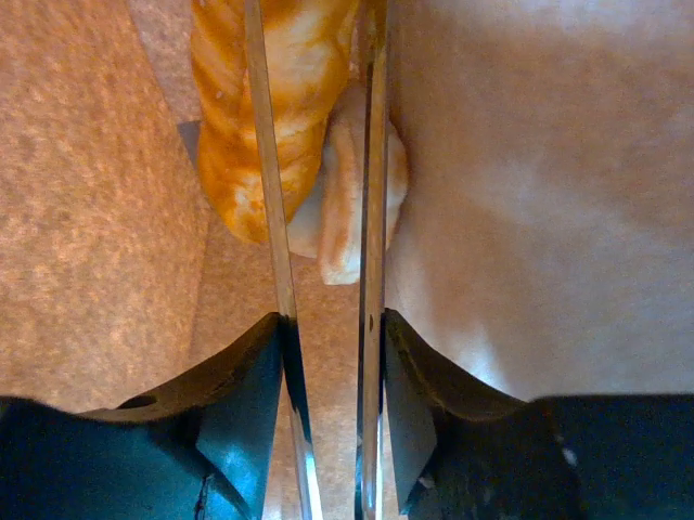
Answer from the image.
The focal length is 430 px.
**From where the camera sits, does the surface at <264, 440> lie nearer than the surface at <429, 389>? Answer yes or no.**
no

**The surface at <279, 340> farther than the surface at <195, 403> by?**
The surface at <279, 340> is farther by 5.5 centimetres.

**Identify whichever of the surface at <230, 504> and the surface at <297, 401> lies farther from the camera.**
The surface at <297, 401> is further.

